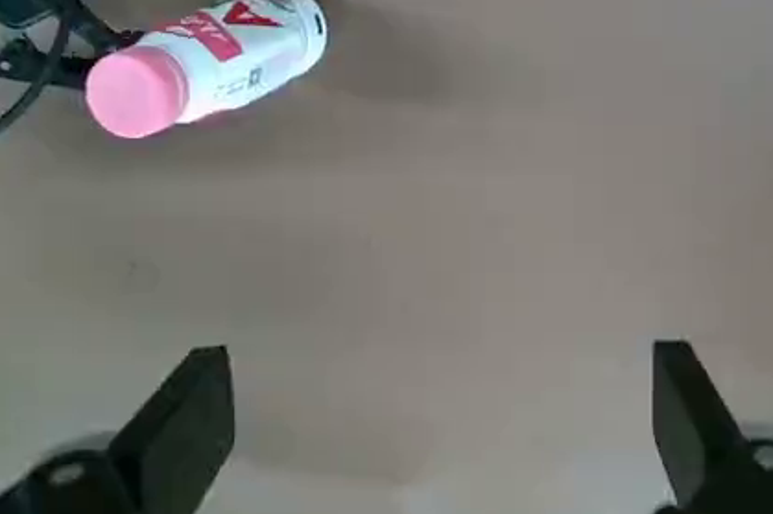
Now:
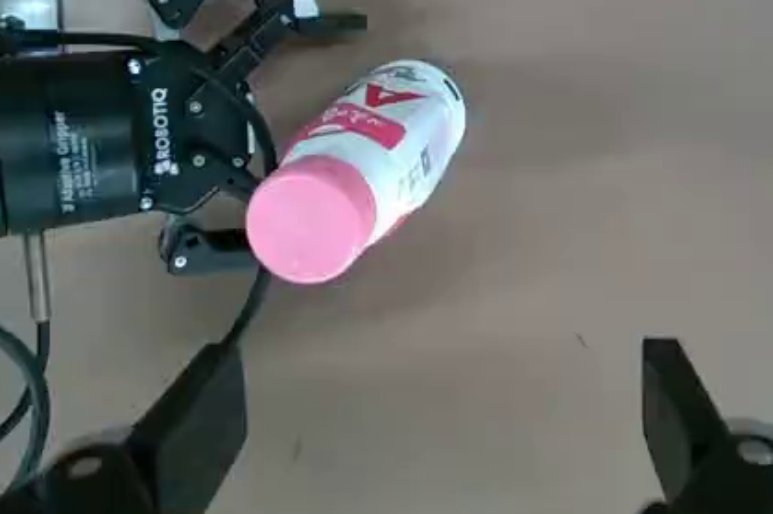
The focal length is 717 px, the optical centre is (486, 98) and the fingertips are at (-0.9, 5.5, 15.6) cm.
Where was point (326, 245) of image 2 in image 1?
[139, 115]
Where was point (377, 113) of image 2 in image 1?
[226, 30]
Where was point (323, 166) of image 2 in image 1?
[156, 58]
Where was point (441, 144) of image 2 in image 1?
[280, 64]
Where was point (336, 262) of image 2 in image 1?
[143, 129]
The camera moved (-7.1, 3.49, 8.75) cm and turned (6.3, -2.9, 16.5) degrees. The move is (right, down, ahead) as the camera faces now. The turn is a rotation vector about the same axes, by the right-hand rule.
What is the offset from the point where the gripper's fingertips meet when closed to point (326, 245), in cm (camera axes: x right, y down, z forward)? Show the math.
Same point in image 1: (139, 115)
Lens distortion: small
With the camera's turn undone = (139, 115) rotated by (-6.3, 2.9, -16.5) degrees = (207, 285)
Disparity in x = 207 - 326 = -119 px
Pixels from centre = 207 - 486 = -279 px
Depth = (focal length × move right - pixels from centre × move ahead) / disparity = (717 × (-7.1) - (-279) × 8.75) / (-119) = (-5090.7 - (-2441.25)) / (-119) = -2649.45 / (-119) = 22.3 cm
Right of the camera = (x - centre x) × depth / focal length = (326 - 486) × 22.3 / 717 = -5.0 cm
Down from the camera = (y - centre y) × depth / focal length = (245 - 98) × 22.3 / 717 = 4.6 cm
From the fingertips = (right, down, depth) - fingertips = (-5.0, 4.6, 22.3) - (-0.9, 5.5, 15.6) = (-4.1, -0.9, 6.7) cm
If I closed now, would that point be between the fingertips? no
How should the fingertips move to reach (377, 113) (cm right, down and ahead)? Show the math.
Same point in image 1: (226, 30)
Lens distortion: small
With the camera's turn undone = (226, 30) rotated by (-6.3, 2.9, -16.5) degrees = (268, 179)
Disparity in x = 268 - 377 = -109 px
Pixels from centre = 268 - 486 = -218 px
Depth = (focal length × move right - pixels from centre × move ahead) / disparity = (717 × (-7.1) - (-218) × 8.75) / (-109) = (-5090.7 - (-1907.5)) / (-109) = -3183.2 / (-109) = 29.2 cm
Right of the camera = (x - centre x) × depth / focal length = (377 - 486) × 29.2 / 717 = -4.4 cm
Down from the camera = (y - centre y) × depth / focal length = (113 - 98) × 29.2 / 717 = 0.6 cm
From the fingertips = (right, down, depth) - fingertips = (-4.4, 0.6, 29.2) - (-0.9, 5.5, 15.6) = (-3.5, -4.9, 13.6) cm
If I closed now, would that point be between the fingertips? no
